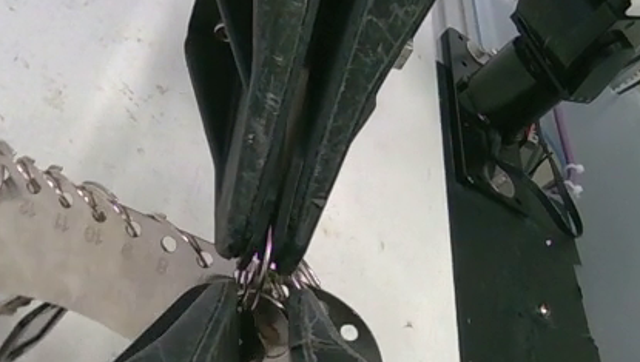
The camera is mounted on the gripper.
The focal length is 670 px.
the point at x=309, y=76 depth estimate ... 15 centimeters
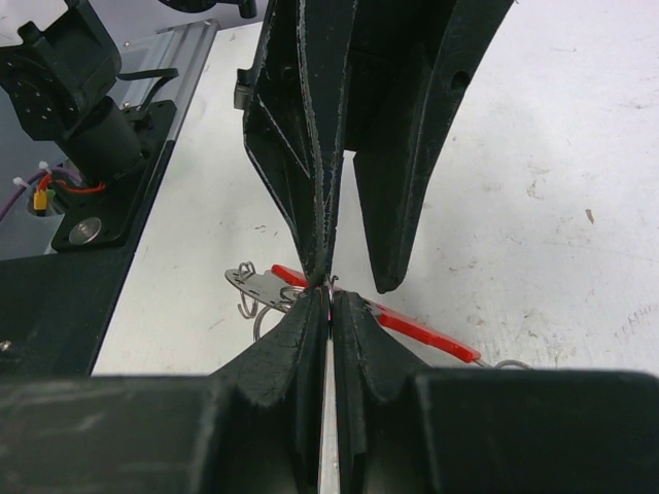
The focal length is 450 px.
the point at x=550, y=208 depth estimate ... 30 centimeters
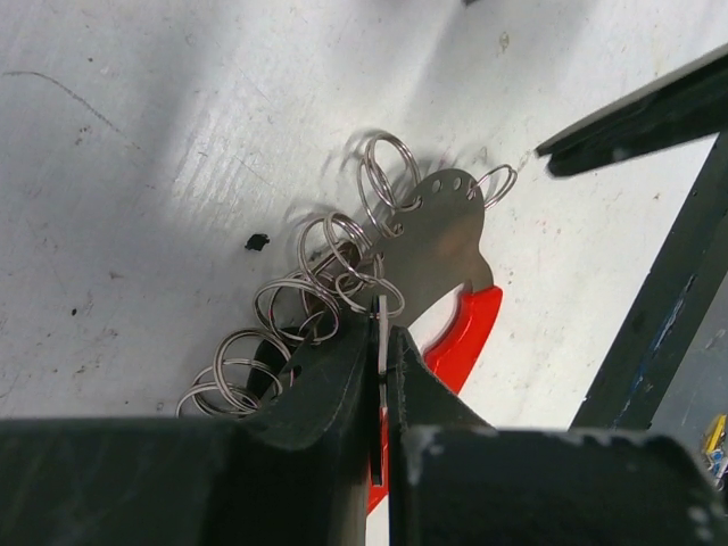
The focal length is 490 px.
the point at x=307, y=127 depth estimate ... 13 centimeters
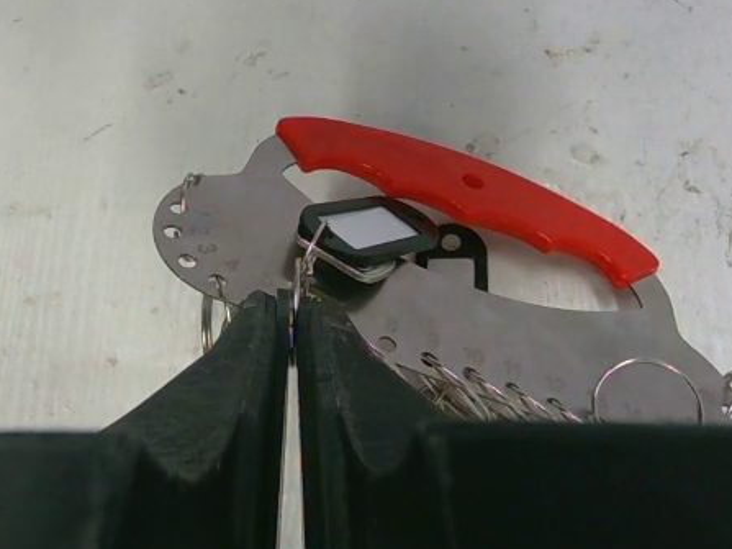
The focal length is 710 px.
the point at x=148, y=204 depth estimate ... 24 centimeters
